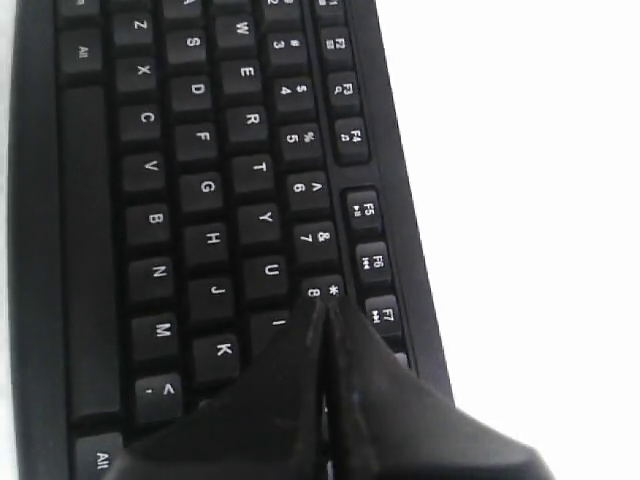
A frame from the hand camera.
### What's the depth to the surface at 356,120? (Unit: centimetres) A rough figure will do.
about 19 centimetres

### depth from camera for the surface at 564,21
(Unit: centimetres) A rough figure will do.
about 23 centimetres

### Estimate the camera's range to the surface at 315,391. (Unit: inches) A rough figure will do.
about 3 inches

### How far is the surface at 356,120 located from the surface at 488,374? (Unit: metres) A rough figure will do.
about 0.11 metres

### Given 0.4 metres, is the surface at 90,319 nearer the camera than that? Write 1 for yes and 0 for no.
1

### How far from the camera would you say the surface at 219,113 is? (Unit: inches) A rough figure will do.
about 7 inches

